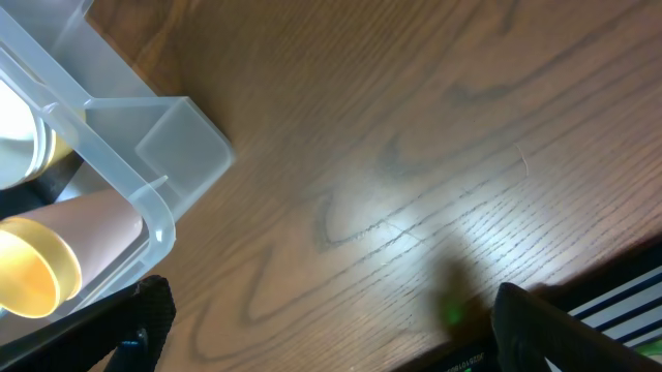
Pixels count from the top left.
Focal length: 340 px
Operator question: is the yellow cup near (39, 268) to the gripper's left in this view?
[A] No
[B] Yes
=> B
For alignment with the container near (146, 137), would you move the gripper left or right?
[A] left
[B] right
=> A
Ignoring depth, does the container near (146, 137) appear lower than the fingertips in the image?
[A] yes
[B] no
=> B
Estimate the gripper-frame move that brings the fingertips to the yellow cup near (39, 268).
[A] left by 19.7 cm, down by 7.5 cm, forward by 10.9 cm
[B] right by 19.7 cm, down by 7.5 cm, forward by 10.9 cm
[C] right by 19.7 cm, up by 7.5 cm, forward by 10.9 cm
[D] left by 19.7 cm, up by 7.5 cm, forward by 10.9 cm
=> A
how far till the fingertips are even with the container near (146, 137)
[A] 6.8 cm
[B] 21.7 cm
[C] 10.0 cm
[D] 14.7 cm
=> B
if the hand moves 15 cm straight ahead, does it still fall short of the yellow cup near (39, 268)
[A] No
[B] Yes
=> A
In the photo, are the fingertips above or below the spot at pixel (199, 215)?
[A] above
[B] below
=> B
